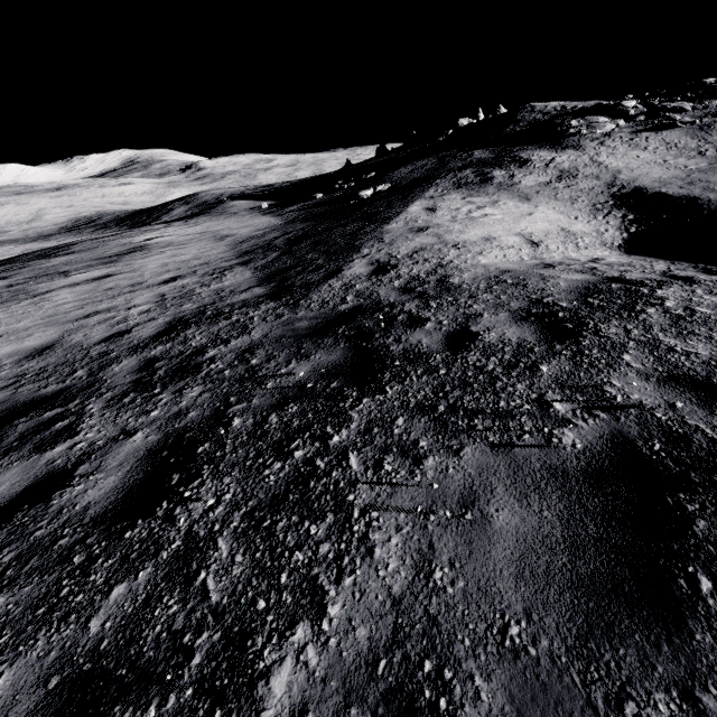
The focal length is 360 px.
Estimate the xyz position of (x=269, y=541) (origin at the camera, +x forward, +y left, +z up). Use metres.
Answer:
(2.08, 0.52, -1.06)

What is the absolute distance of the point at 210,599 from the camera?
5.99 ft

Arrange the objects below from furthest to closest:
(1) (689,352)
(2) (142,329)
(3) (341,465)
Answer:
1. (2) (142,329)
2. (1) (689,352)
3. (3) (341,465)

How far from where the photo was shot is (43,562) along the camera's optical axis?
221 cm

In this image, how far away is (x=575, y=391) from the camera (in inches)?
113

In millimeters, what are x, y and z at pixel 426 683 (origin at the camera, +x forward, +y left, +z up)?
(1385, -262, -1257)

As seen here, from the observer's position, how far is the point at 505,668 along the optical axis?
54.6 inches

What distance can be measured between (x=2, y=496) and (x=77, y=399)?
62.8 inches

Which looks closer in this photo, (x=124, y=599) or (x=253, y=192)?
(x=124, y=599)

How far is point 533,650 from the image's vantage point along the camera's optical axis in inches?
56.0

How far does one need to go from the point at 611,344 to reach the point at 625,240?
882 cm

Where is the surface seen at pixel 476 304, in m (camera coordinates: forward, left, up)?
(5.04, -1.66, 0.76)

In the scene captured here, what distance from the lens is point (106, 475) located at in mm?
2896

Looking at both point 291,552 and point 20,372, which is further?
point 20,372

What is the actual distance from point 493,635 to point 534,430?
141cm

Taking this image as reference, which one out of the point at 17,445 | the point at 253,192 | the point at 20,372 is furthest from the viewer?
the point at 253,192

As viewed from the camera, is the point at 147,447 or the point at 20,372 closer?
the point at 147,447

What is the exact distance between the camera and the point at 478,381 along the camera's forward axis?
10.6 feet

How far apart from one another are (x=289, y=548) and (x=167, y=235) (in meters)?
19.6

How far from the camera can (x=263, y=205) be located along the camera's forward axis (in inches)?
1129

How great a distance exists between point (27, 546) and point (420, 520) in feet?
8.44

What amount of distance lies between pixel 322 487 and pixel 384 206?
13826mm

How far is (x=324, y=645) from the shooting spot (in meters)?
1.56
